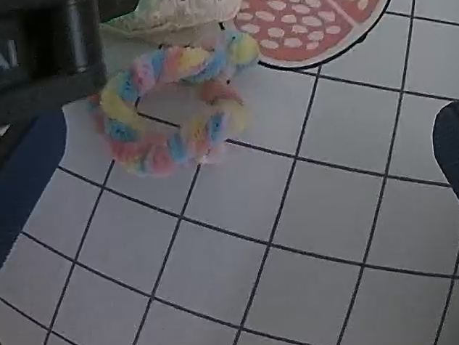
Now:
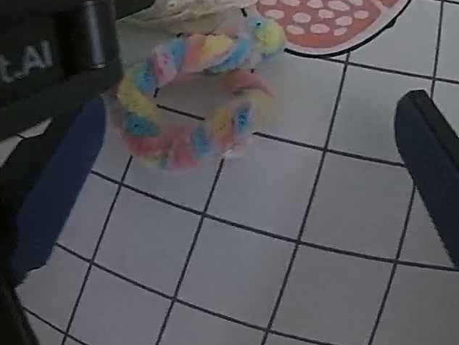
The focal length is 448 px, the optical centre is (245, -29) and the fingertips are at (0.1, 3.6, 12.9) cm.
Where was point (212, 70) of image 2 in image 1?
[188, 80]
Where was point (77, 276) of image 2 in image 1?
[60, 274]
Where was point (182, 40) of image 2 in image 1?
[162, 51]
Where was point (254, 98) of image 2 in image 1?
[227, 107]
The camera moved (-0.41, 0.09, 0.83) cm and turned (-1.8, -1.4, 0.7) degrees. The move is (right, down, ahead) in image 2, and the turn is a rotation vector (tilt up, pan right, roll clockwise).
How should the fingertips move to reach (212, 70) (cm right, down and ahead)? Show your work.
Same point in image 1: (188, 80)
Lens distortion: too large to triangulate
Estimated depth ≈ 12.3 cm
Right of the camera = (x − centre x) × depth / focal length = (212 − 245) × 12.3 / 448 = -0.9 cm
Down from the camera = (y − centre y) × depth / focal length = (70 − (-29)) × 12.3 / 448 = 2.7 cm
Offset = (right, down, depth) − fingertips = (-0.9, 2.7, 12.3) − (0.1, 3.6, 12.9) = (-1.0, -0.9, -0.6) cm
Between the fingers? maybe
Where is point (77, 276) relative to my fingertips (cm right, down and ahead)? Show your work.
Same point in image 1: (60, 274)
Lens distortion: too large to triangulate
Estimated depth ≈ 11.1 cm
Right of the camera ≈ -5.4 cm
Down from the camera ≈ 9.7 cm
Offset = (right, down, depth) − fingertips = (-5.4, 9.7, 11.1) − (0.1, 3.6, 12.9) = (-5.5, 6.1, -1.8) cm
Between the fingers? no
